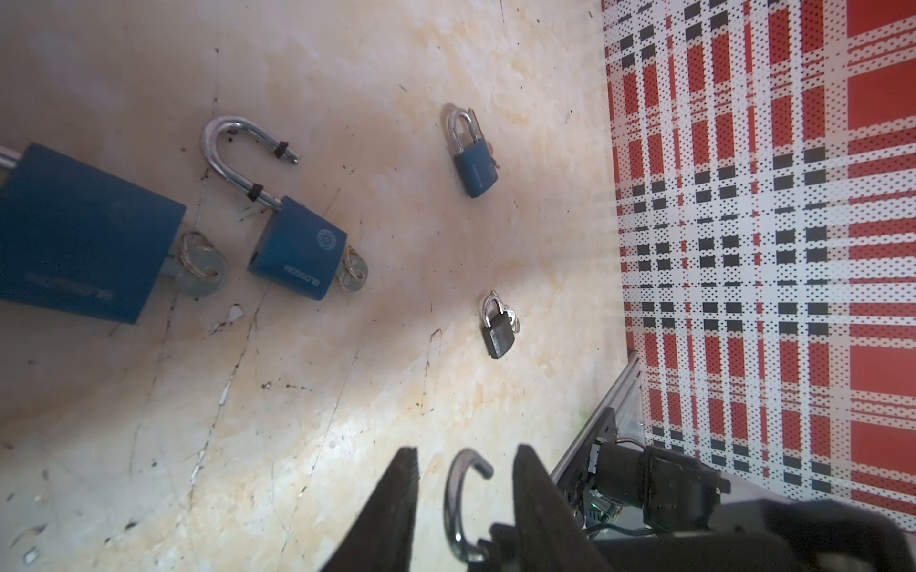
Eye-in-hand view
[request] Suppose the silver shackle at (227,122) is dragged straight away from the black padlock at (497,328). Which way does it move in the camera's view, left or right?
A) left
B) right
[reply] A) left
[request] With the camera turned upside down around its lens axis, which side of the silver shackle at (227,122) would the black padlock at (497,328) be on, left or right?
A) right
B) left
[reply] B) left
[request] Using a camera frame where z increases straight out from the lens, is the z value of the black padlock at (497,328) smaller than that of the silver shackle at (227,122)?
A) yes
B) no
[reply] B) no
